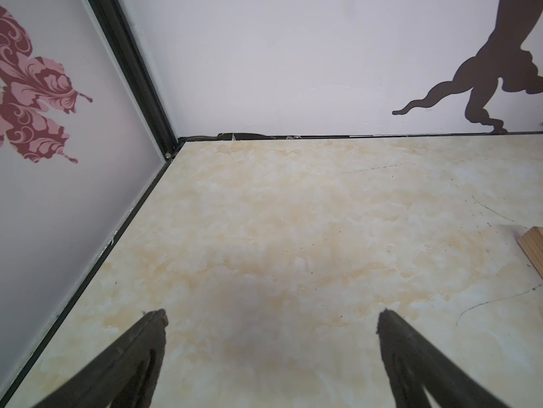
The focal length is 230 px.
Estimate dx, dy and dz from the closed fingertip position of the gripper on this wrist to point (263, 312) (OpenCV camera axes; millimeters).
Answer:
(-6, 51, 127)

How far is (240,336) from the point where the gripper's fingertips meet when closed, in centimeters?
13.6

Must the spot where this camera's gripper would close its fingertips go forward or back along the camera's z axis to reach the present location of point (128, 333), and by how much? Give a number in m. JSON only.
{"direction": "back", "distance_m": 0.018}

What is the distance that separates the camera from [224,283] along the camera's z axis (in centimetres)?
24.8

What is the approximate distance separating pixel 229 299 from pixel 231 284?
0.046 feet

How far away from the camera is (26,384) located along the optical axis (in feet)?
0.65

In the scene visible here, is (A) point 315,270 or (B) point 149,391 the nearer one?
(B) point 149,391

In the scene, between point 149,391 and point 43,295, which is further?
point 43,295

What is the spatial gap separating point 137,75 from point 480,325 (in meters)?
0.55

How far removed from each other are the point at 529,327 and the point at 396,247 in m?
0.11

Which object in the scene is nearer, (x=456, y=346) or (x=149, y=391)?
(x=149, y=391)

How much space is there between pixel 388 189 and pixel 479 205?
0.343ft

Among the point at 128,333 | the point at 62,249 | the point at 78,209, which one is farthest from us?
the point at 78,209

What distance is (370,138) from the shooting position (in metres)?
0.41

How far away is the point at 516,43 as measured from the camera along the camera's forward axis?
0.33 m

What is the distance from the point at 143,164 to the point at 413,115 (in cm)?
50.7

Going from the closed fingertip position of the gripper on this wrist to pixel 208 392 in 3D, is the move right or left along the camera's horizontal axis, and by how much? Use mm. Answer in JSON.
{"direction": "left", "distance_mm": 49}

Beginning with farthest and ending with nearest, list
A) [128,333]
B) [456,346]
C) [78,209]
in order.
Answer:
[78,209], [456,346], [128,333]

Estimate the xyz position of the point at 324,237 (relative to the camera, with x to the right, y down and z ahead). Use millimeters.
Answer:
(63, 37, 275)

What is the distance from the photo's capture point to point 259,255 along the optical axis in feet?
0.87

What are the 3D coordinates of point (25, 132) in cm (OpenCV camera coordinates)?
(-28.9, -7.9, 25.8)

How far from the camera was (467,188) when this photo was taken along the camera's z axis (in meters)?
0.31

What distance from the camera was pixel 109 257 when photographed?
0.28 meters

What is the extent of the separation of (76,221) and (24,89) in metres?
0.16

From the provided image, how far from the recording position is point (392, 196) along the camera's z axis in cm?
31.1

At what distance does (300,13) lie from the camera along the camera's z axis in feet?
1.11

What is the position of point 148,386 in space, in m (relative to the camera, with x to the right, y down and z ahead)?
(-0.046, 0.063, 0.086)
